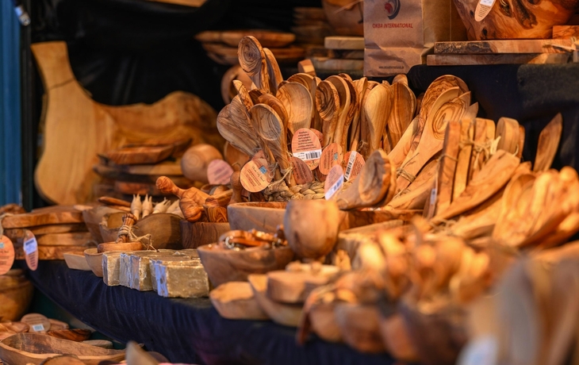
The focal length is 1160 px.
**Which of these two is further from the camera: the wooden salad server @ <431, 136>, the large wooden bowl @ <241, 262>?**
The wooden salad server

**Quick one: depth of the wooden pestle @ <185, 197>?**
6.6 feet

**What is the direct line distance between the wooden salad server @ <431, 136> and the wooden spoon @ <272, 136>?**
0.9 feet

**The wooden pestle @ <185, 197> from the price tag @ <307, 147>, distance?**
0.8 feet

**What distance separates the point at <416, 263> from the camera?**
4.4 feet

